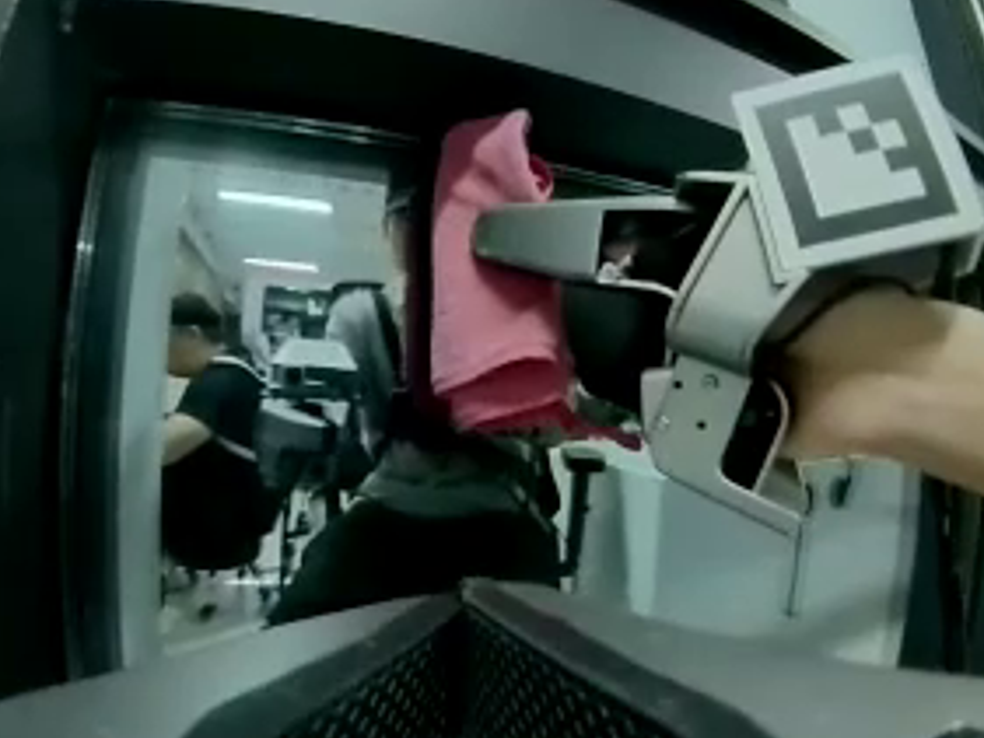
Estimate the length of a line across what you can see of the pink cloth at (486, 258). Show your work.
Real span: about 15.6 cm
Opposite edges: (457, 128), (524, 429)
Span in the image = sqrt((524 - 457)^2 + (429 - 128)^2) = 308 px
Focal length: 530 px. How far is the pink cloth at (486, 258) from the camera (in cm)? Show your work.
Depth = focal length * real span / span in the image = 530 * 15.6 / 308 = 26.8 cm
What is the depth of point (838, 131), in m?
0.14
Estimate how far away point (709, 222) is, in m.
0.18
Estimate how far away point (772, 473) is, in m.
0.18
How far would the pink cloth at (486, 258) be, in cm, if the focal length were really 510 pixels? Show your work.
Depth = focal length * real span / span in the image = 510 * 15.6 / 308 = 25.8 cm
